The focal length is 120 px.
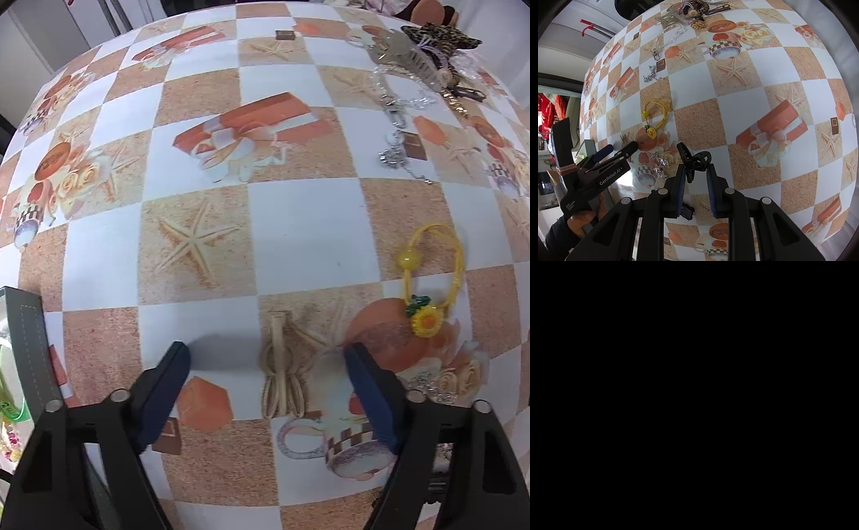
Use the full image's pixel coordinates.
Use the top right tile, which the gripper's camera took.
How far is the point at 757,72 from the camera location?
5.43 inches

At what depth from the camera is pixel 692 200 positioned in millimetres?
172

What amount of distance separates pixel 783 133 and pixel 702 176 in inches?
4.91

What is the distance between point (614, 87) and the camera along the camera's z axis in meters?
0.24

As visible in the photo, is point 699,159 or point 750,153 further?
point 750,153

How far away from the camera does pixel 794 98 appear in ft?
0.40

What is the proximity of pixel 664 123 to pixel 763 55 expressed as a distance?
0.609ft

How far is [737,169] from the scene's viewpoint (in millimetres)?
150

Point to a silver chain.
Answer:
(659, 163)

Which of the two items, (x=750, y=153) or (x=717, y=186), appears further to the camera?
(x=750, y=153)

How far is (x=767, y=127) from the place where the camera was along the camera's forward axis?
0.449ft

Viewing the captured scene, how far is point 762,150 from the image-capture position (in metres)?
0.14

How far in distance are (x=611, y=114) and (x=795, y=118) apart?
1.171ft

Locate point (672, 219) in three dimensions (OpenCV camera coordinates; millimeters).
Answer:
(-42, 150, 186)

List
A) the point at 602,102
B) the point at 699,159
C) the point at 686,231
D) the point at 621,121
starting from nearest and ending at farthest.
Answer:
the point at 699,159
the point at 686,231
the point at 621,121
the point at 602,102

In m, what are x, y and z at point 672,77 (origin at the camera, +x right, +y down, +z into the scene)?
(-0.036, -0.097, 0.182)

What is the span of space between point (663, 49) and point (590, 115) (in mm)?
323

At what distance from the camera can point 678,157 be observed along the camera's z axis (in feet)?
0.59
